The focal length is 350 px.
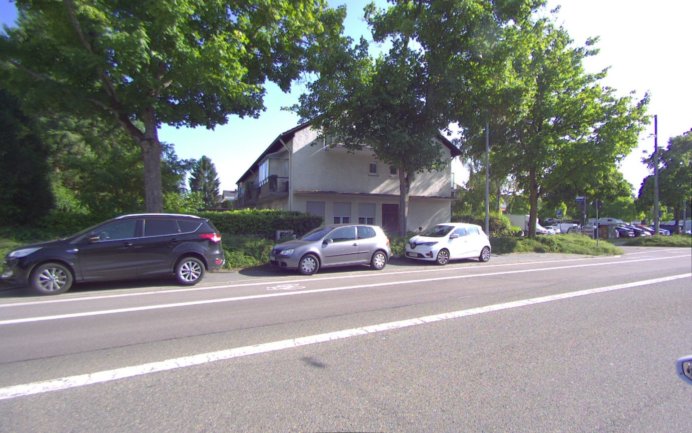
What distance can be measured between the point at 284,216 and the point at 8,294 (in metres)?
10.7

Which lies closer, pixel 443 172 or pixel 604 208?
pixel 443 172

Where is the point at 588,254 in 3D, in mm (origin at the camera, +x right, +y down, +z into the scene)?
(12349, 1727, 18283)

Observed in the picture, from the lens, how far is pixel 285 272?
1046 centimetres

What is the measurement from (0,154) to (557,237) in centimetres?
2592

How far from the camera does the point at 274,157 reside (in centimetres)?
2646

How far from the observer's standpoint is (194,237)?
29.4 ft

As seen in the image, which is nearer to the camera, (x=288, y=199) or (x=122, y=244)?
(x=122, y=244)

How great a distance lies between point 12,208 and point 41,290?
743cm

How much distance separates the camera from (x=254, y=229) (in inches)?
646

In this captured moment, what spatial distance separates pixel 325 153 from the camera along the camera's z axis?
22866 mm

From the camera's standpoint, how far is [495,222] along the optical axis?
81.4 feet

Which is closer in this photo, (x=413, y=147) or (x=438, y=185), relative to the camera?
(x=413, y=147)

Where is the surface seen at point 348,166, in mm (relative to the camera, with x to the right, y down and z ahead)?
(6, -3314, 23512)

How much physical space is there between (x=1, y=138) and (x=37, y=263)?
7460 millimetres

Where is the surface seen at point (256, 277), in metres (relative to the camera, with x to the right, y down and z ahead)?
(-2.49, 1.53, 9.62)

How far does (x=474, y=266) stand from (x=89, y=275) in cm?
1107

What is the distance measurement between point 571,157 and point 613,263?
11.0 meters

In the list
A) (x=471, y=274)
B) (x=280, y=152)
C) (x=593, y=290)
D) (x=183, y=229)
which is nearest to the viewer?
(x=593, y=290)

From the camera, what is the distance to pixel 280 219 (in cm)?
1697

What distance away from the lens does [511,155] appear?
20.6 meters

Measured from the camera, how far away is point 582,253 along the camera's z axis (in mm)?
18376

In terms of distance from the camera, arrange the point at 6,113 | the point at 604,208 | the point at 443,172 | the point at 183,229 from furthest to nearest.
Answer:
the point at 604,208, the point at 443,172, the point at 6,113, the point at 183,229
